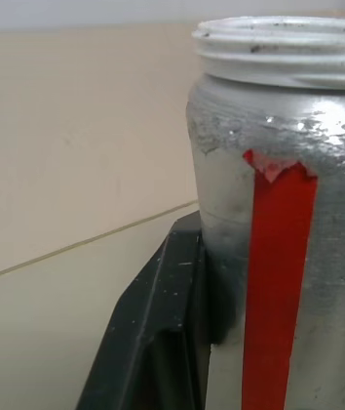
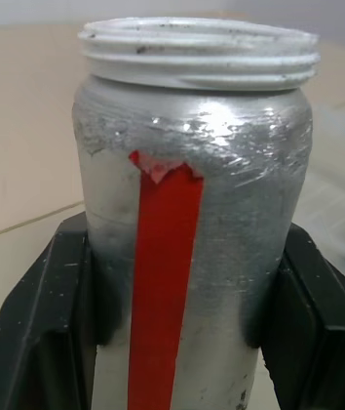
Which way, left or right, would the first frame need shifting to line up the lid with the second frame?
Left.
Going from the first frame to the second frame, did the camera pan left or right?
Right.
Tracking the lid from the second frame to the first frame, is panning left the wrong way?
Yes.
